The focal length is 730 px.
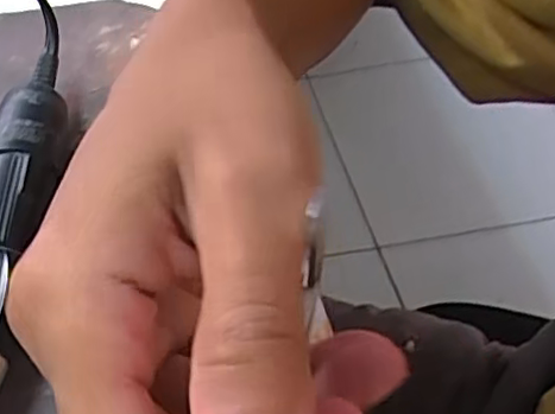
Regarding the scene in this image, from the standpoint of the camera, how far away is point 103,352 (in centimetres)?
13.4

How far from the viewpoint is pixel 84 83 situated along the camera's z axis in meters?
0.29

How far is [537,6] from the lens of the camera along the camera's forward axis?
0.33 m

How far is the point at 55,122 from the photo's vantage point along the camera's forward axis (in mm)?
248

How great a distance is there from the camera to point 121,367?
13.5 cm

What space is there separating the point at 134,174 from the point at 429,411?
40.9cm

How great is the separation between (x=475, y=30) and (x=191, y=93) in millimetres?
238

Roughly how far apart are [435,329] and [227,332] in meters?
0.46

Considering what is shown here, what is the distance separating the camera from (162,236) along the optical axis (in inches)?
5.68

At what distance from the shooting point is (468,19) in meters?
0.36

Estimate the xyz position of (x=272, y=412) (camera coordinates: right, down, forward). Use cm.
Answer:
(-0.2, 3.4, 12.5)

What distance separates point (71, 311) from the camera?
0.13 metres

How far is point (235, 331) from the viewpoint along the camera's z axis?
0.13m

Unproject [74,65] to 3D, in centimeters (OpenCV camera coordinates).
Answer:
(-8.7, -6.0, 30.0)

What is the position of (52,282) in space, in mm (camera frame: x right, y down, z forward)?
(-43, 15, 135)
